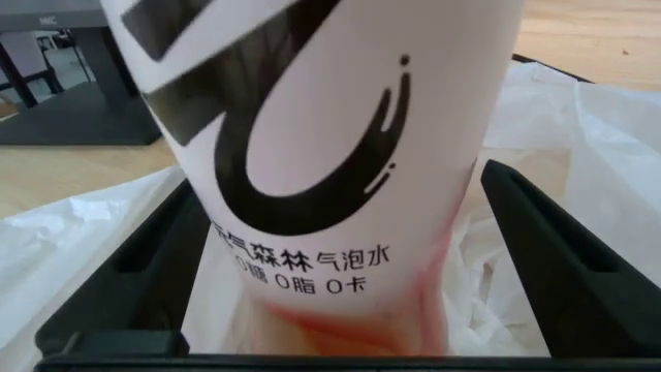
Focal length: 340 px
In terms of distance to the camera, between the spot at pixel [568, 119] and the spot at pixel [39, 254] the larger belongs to the spot at pixel [568, 119].
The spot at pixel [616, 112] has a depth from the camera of 27 cm.
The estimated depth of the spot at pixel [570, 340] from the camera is 8 cm.
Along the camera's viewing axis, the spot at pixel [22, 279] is 20 cm out.
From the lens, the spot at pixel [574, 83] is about 28 cm away.
